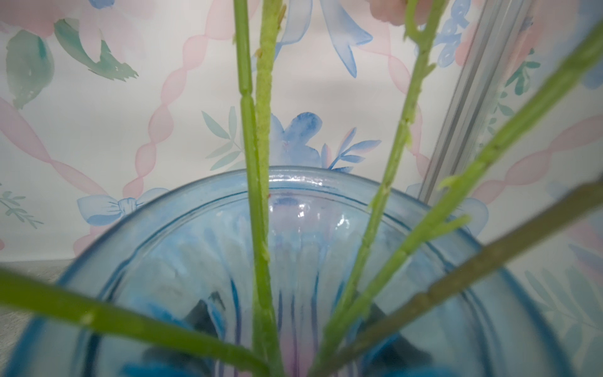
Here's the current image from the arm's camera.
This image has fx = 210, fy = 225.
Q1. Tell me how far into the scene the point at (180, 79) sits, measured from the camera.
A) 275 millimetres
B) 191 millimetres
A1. A

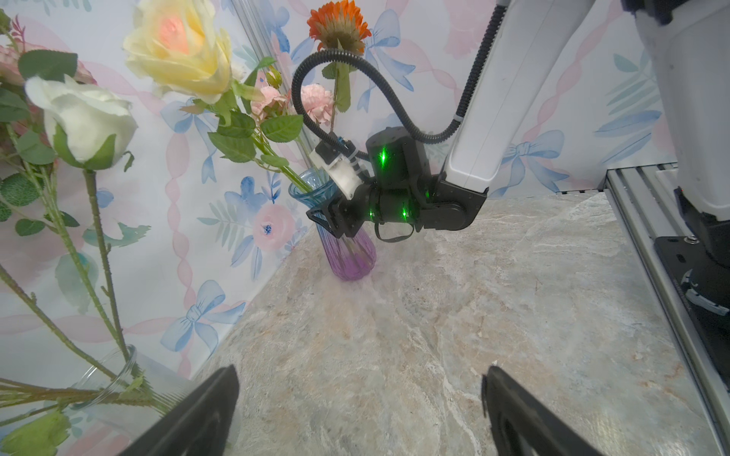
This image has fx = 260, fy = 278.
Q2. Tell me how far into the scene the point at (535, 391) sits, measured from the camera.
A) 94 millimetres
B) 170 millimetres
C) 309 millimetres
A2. C

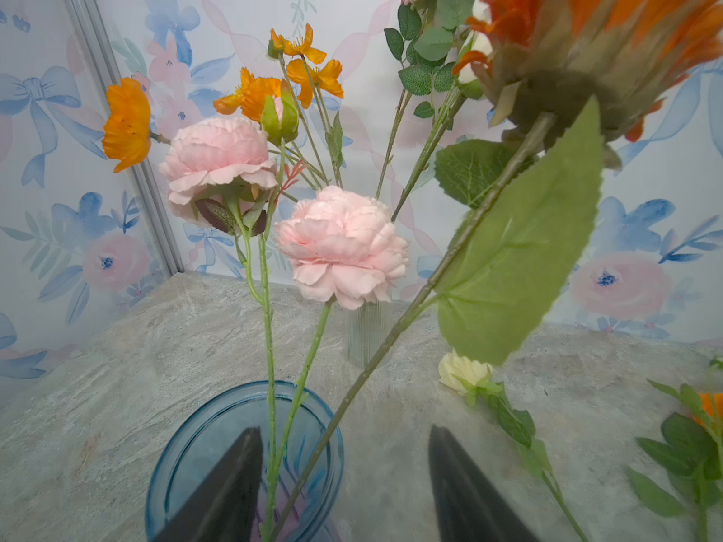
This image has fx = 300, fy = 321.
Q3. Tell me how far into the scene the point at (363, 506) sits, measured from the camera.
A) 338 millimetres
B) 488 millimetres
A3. A

